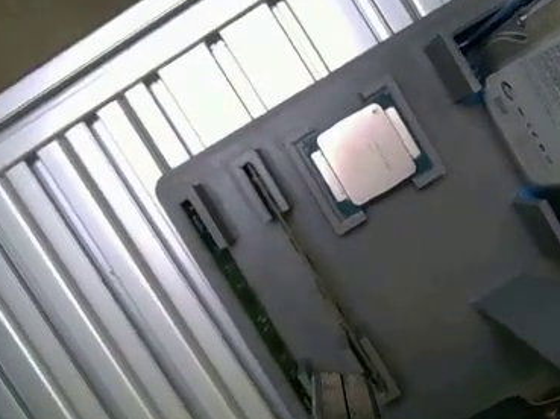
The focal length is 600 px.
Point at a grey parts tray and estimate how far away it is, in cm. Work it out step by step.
Location: (304, 263)
Edge pixels: (249, 343), (520, 180)
Size in pixels = √((520 - 249)² + (343 - 180)²) = 316 px
Physical size ≈ 16.9 cm
Distance = focal length × physical size / size in pixels = 600 × 16.9 / 316 = 32.1 cm
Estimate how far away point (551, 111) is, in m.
0.24
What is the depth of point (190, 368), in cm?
33.5
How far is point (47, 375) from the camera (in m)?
0.34
